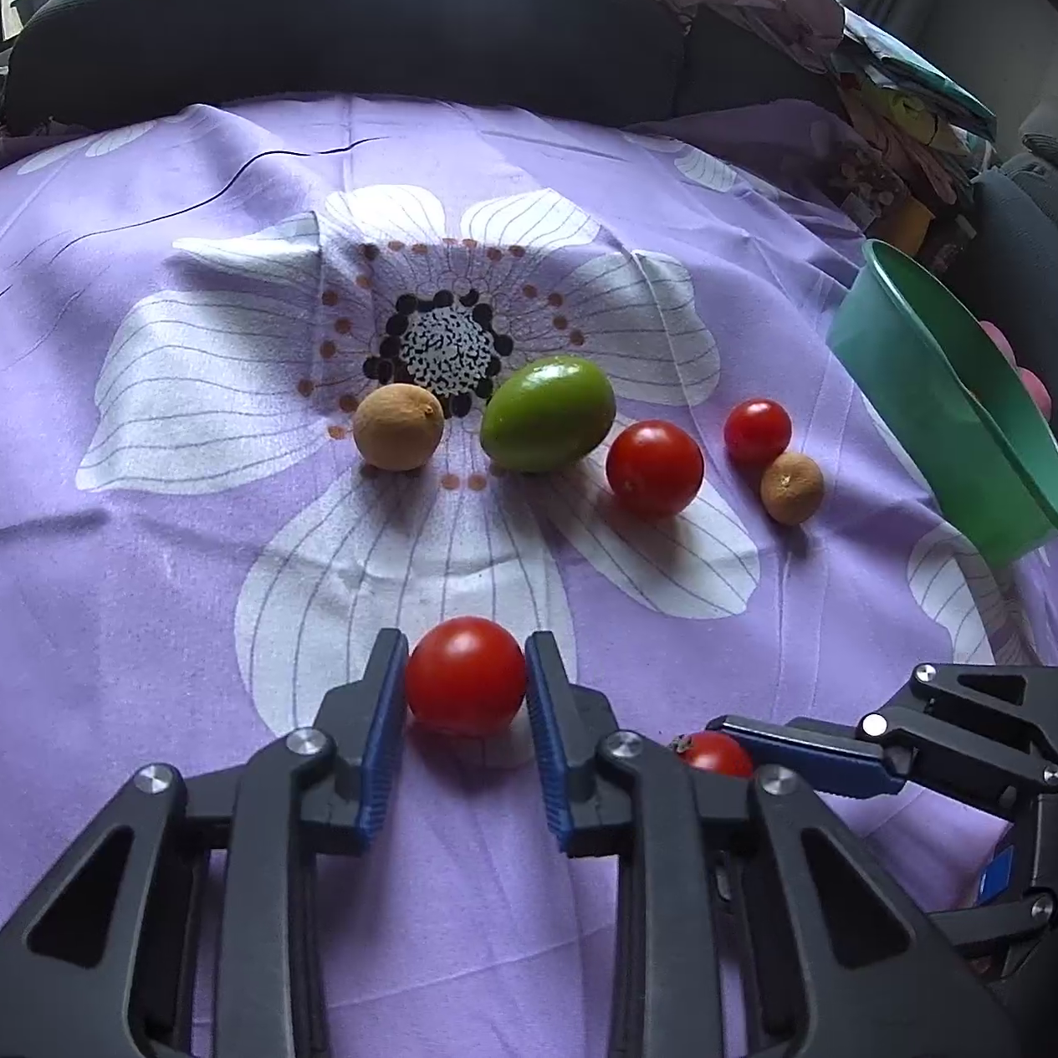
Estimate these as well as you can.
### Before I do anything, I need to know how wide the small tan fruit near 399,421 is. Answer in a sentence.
In reality, the small tan fruit near 399,421 is 2.6 centimeters wide.

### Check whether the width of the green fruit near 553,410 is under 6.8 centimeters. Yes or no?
yes

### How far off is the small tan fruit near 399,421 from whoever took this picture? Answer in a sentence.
The range from the camera to the small tan fruit near 399,421 is 13.8 centimeters.

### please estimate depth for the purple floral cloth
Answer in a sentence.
The depth of the purple floral cloth is 9.5 centimeters.

